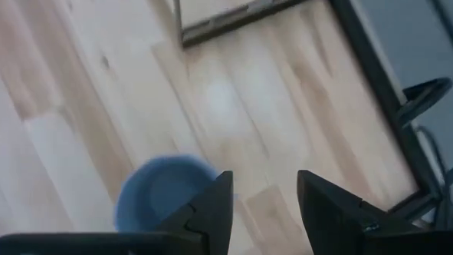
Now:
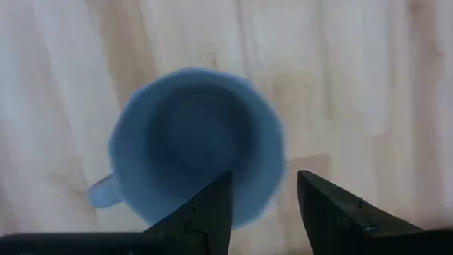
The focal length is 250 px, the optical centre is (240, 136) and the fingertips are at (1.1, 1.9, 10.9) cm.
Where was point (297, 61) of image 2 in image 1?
[233, 127]
